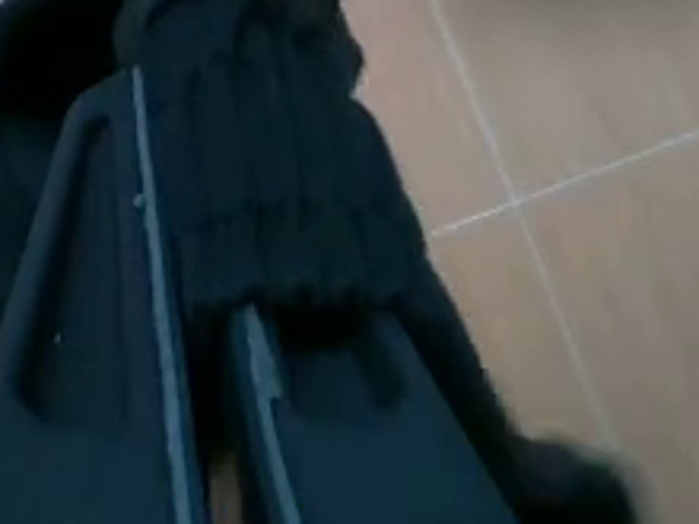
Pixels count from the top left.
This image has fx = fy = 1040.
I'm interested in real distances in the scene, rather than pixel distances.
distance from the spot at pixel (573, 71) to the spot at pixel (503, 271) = 0.9 ft
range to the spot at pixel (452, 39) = 4.5 ft
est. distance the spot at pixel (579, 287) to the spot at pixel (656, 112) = 0.8 ft
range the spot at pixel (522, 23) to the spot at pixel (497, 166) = 0.6 ft
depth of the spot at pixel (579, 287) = 4.6 ft
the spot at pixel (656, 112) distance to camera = 4.7 ft
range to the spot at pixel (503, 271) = 4.6 ft
